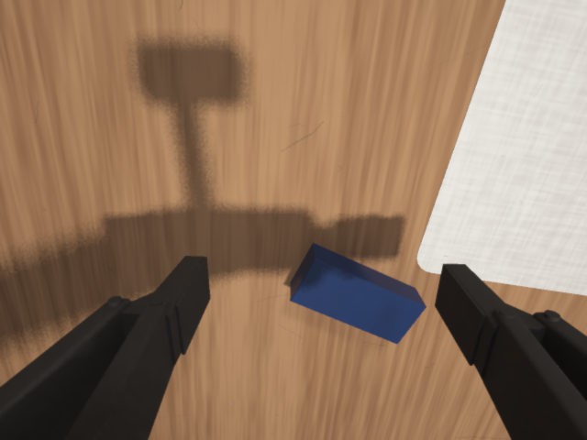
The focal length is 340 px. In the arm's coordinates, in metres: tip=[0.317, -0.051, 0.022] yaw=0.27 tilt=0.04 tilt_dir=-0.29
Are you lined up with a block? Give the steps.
Block: at (355, 294)
Going straight down, the gripper lands at: (314, 226)
Offset right in the image ≈ 0.026 m
Offset up in the image ≈ -0.036 m
Image right, in the arm's axes = (cos(yaw), sin(yaw)) = (cos(0.27), sin(0.27)) = (0.964, 0.267)
Image up, in the arm's axes = (-sin(yaw), cos(yaw)) = (-0.267, 0.964)
Move = offset right · image right + offset up · image up = 0.026 · (0.964, 0.267) + (-0.036) · (-0.267, 0.964) = (0.035, -0.028) m
New position = tip + move = (0.317, -0.051) + (0.035, -0.028) = (0.352, -0.079) m
Length of the move = √(0.035² + (-0.028)²) = 0.045 m
Lined up (within 0.02 m)? 0.045 ≥ 0.02, so no
